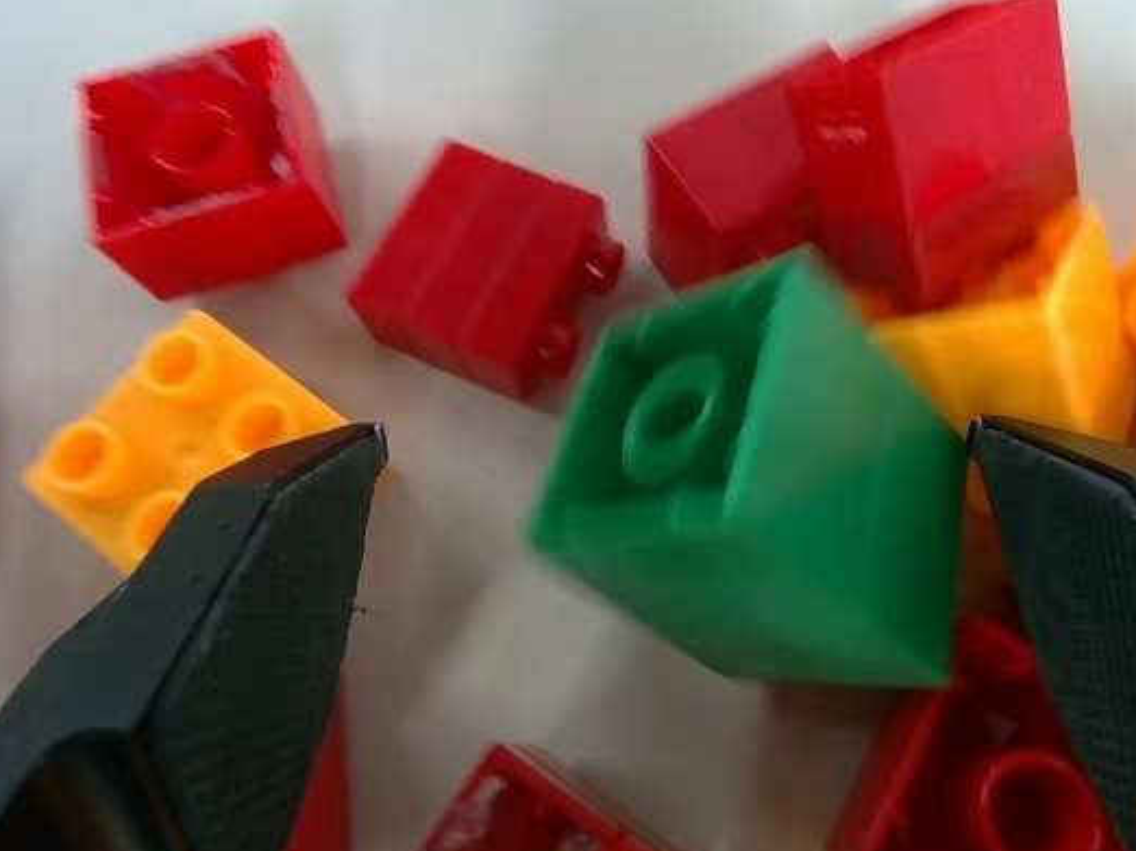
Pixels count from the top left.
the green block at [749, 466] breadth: 4.8 cm
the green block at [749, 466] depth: 7.8 cm
